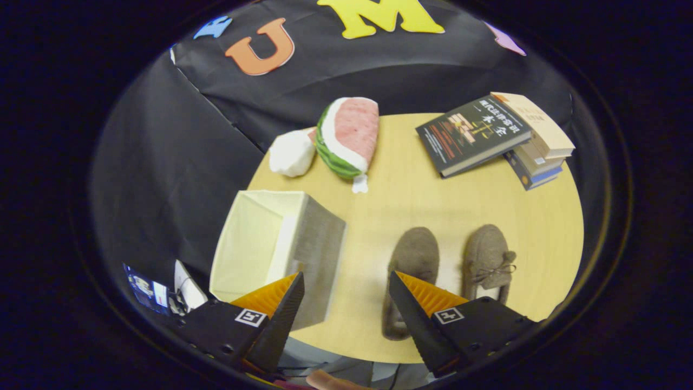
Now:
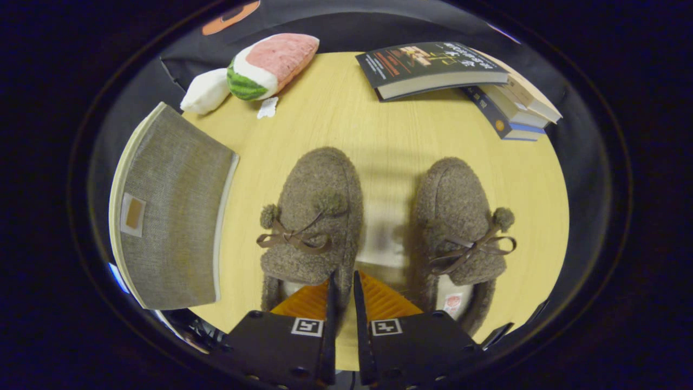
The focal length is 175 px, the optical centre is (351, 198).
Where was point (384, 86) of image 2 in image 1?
[445, 170]
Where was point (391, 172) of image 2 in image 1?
[453, 234]
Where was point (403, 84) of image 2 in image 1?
[457, 166]
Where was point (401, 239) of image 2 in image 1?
[458, 271]
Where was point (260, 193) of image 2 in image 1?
[370, 251]
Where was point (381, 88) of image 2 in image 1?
[443, 171]
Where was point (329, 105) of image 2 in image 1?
[408, 184]
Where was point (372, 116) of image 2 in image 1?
[438, 193]
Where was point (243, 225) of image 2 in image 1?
[358, 272]
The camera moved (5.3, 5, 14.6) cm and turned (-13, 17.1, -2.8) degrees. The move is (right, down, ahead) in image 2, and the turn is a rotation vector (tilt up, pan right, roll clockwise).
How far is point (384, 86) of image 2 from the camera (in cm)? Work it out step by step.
Same point in image 1: (445, 170)
Lens distortion: too large to triangulate
Depth by eye ≈ 20.6 cm
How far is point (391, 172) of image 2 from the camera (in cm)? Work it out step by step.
Same point in image 1: (453, 234)
Lens distortion: too large to triangulate
Depth by eye ≈ 20.5 cm
